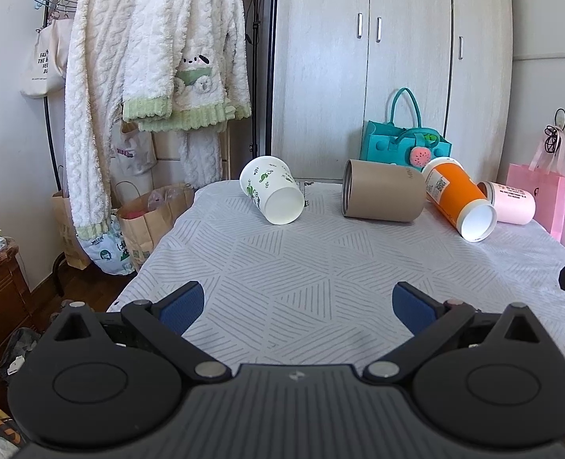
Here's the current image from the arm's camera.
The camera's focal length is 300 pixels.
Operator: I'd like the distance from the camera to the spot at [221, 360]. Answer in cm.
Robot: Estimated at 17.8 cm.
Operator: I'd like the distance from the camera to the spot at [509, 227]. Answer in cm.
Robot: Estimated at 37.0 cm.
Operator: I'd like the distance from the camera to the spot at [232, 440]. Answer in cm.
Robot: Estimated at 4.2 cm.
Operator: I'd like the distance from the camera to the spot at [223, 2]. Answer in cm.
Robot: Estimated at 69.3 cm.
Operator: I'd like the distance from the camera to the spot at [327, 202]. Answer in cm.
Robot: Estimated at 41.1 cm.
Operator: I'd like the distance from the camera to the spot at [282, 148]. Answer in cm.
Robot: Estimated at 103.3 cm.
